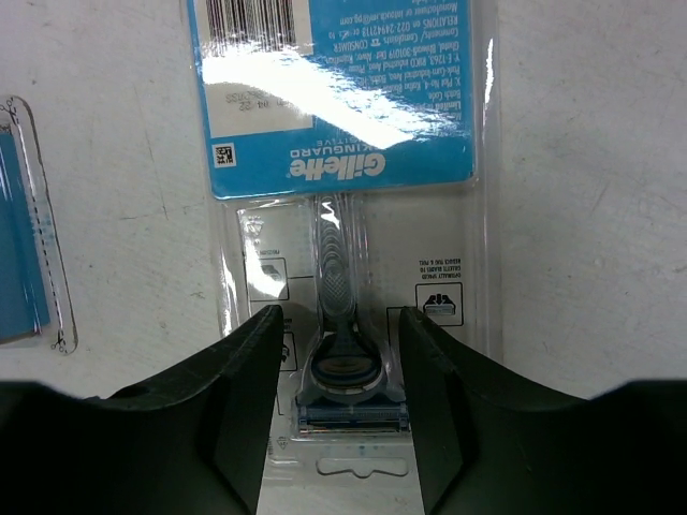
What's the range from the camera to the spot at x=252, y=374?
About 103 mm
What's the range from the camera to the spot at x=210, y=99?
About 127 mm
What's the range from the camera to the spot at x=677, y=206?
About 136 mm
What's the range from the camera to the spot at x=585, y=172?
About 138 mm
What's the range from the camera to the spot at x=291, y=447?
About 170 mm
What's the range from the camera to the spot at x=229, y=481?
About 84 mm
